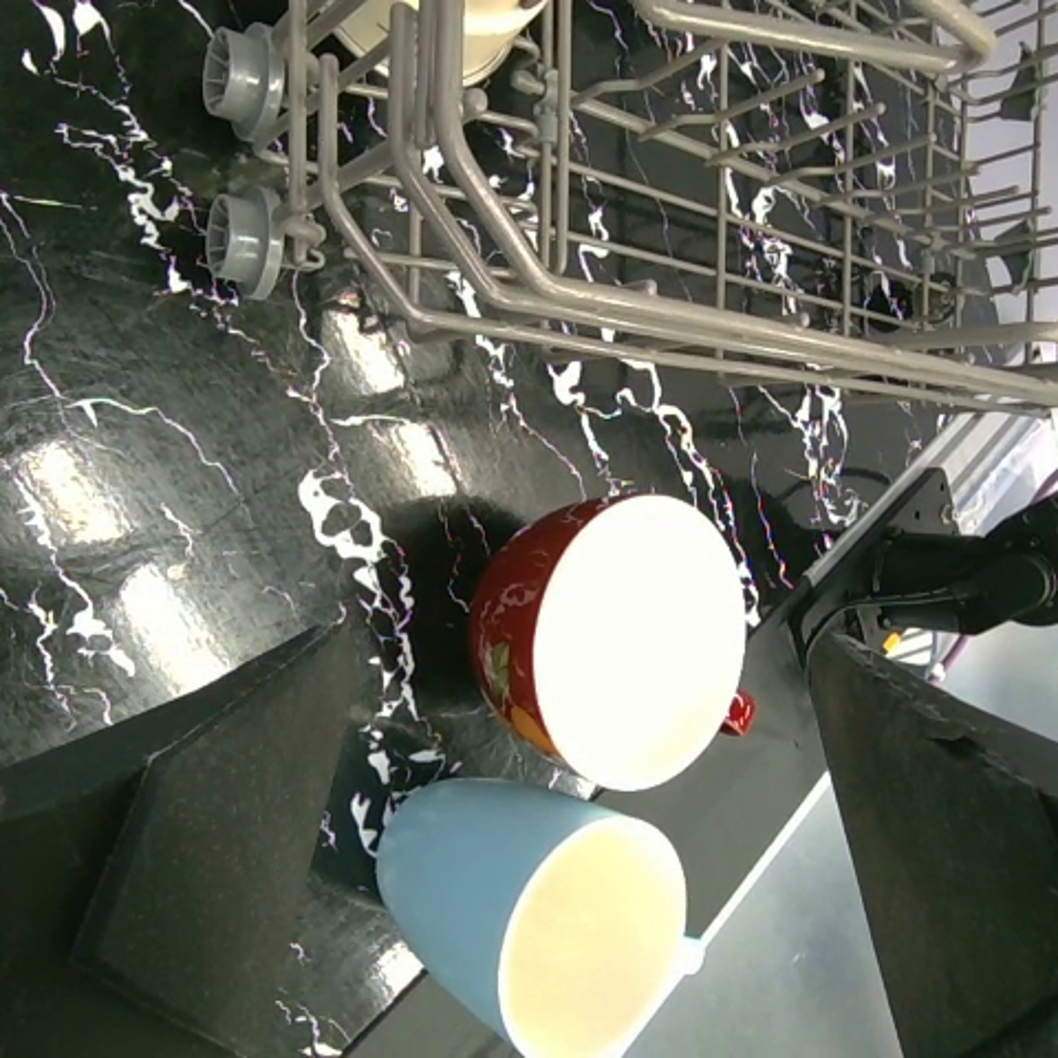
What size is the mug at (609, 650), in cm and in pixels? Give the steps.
Physical span ≈ 10.8 cm
Opposite edges: (595, 501), (624, 791)
Apparent span = sqrt((624 - 595)^2 + (791 - 501)^2) = 291 px
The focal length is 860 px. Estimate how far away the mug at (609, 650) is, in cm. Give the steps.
Distance from the camera = focal length * physical span / apparent span = 860 * 10.8 / 291 = 31.9 cm
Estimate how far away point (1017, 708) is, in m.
0.737
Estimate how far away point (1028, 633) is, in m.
0.745
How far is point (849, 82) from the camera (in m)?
0.514
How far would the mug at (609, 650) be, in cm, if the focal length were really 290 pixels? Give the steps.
Distance from the camera = focal length * physical span / apparent span = 290 * 10.8 / 291 = 10.8 cm
